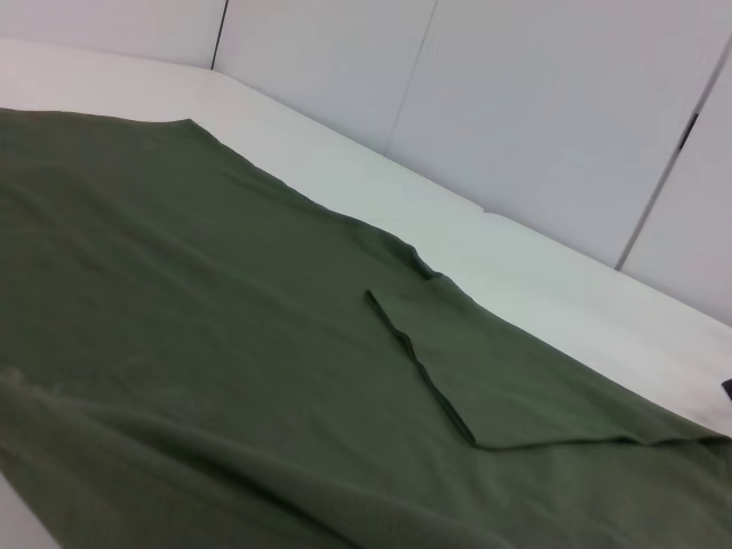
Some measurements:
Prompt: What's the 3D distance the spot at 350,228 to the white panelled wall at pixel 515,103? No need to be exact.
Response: 39 cm

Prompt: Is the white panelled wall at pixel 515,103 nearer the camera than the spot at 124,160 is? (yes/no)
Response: no

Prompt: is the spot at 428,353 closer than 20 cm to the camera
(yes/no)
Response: no

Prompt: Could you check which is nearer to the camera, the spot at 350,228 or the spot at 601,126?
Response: the spot at 350,228

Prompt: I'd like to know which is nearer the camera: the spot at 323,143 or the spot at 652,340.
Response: the spot at 652,340

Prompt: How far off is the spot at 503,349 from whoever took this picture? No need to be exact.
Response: 52 cm

